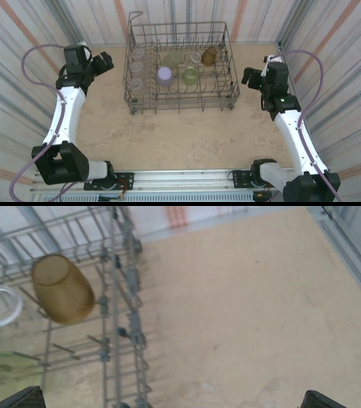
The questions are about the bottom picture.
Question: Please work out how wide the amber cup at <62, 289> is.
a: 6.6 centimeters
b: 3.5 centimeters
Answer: a

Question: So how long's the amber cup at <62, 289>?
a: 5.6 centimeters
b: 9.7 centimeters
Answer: b

